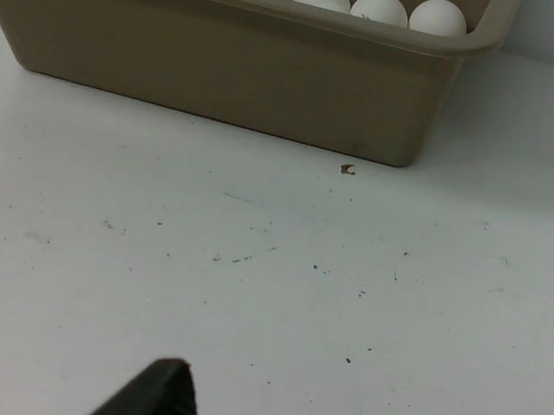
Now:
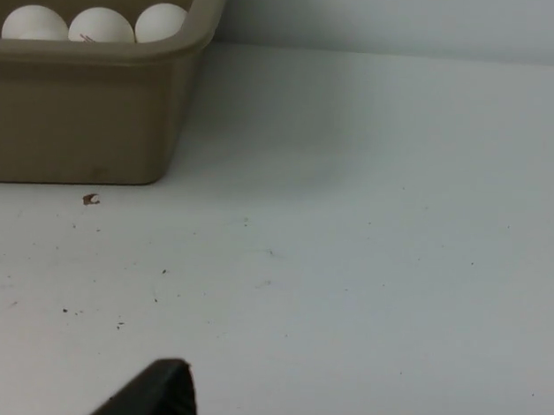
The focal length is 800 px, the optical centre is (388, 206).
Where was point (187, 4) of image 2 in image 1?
[469, 6]
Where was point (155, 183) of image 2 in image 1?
[407, 167]
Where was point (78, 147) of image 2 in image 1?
[350, 118]
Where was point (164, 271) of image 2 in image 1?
[405, 253]
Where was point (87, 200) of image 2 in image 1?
[344, 169]
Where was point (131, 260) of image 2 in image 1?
[376, 235]
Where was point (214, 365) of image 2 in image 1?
[442, 355]
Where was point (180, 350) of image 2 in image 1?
[412, 333]
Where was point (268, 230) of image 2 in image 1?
[506, 239]
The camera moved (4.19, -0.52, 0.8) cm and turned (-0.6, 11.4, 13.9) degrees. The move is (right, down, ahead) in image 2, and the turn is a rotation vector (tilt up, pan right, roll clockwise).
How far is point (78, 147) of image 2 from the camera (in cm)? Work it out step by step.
Match in image 1: (350, 118)
Lens distortion: small
Corrected for the turn = (350, 118) rotated by (0.6, -11.4, -13.9) degrees = (166, 138)
Disparity in x = 166 - 78 = 88 px
Pixels from centre = 166 - 388 = -222 px
Depth = (focal length · move right - pixels from centre · move ahead) / disparity = (800 · 4.19 - (-222) · 0.8) / 88 = (3352 - (-177.6)) / 88 = 3529.6 / 88 = 40.1 cm
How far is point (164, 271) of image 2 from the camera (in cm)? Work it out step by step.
Match in image 1: (405, 253)
Lens distortion: small
Corrected for the turn = (405, 253) rotated by (0.6, -11.4, -13.9) degrees = (256, 259)
Disparity in x = 256 - 164 = 92 px
Pixels from centre = 256 - 388 = -132 px
Depth = (focal length · move right - pixels from centre · move ahead) / disparity = (800 · 4.19 - (-132) · 0.8) / 92 = (3352 - (-105.6)) / 92 = 3457.6 / 92 = 37.6 cm
